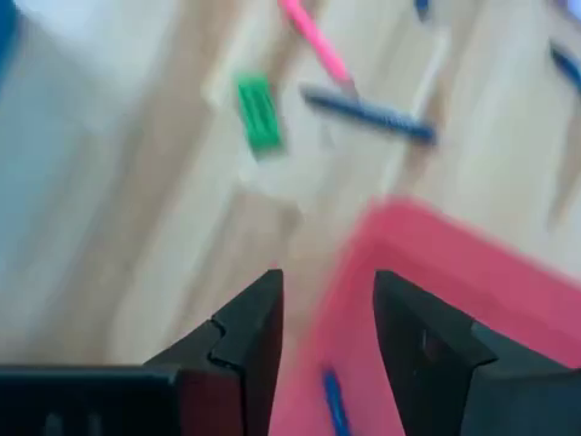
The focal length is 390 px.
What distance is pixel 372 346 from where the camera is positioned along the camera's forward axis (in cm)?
23.2

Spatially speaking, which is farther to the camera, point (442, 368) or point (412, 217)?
point (412, 217)

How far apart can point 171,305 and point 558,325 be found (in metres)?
0.239

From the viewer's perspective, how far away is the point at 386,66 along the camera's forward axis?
0.253m

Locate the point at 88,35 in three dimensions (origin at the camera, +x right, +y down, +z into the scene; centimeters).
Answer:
(-12.5, -11.3, 24.6)

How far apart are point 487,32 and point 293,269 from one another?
0.670 ft

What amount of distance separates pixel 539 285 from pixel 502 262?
2.8cm

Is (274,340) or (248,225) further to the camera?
(248,225)

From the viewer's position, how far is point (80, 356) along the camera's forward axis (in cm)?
22.3

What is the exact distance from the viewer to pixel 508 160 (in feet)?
0.819

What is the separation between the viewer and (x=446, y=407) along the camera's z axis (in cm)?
6.6

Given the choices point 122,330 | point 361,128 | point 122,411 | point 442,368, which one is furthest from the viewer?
point 361,128

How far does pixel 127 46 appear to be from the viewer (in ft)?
0.807

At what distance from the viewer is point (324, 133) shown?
0.805 feet

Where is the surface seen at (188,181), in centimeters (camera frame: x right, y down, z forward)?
(-6.1, -2.2, 23.8)

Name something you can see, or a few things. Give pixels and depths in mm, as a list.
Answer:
- pink-red translucent tray [490, 304]: 239 mm

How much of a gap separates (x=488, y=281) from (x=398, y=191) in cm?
7.9

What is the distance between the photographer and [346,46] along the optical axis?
0.829 ft
